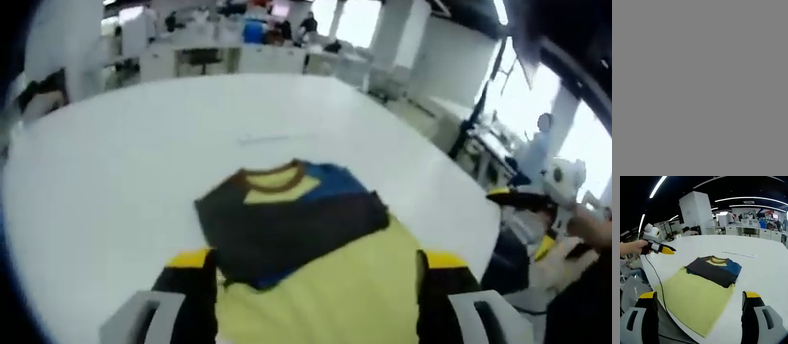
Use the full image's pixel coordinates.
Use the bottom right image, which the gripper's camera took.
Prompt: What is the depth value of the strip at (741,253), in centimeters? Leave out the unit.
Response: 52.5

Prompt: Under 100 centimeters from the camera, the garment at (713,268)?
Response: Yep.

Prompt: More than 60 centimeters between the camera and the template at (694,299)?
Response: Nope.

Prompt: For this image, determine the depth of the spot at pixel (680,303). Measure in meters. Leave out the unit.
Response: 0.261

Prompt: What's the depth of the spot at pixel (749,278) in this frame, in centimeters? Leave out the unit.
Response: 31.2

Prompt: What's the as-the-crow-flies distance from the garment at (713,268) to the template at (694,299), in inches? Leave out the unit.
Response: 8.2

